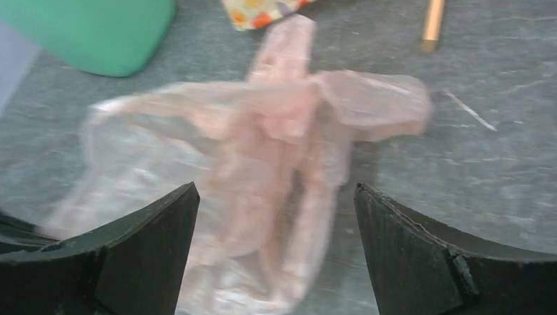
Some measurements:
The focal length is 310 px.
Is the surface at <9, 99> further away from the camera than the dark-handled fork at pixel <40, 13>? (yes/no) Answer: not in view
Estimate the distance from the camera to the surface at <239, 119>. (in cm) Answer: 22.6
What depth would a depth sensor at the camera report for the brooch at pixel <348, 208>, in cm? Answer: not in view
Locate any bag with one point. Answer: <263, 168>
